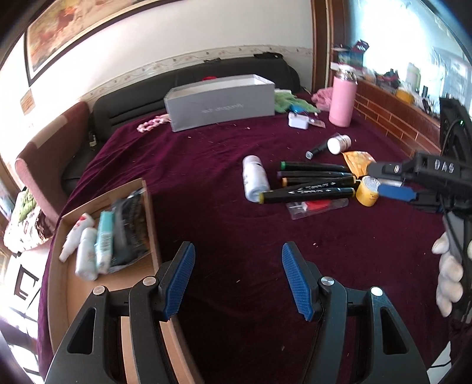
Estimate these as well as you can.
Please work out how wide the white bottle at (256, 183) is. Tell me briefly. Probably around 1.3 in.
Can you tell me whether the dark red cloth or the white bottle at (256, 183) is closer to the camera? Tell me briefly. Closer: the dark red cloth
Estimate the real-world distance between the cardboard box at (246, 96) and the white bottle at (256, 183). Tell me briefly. approx 11.5 in
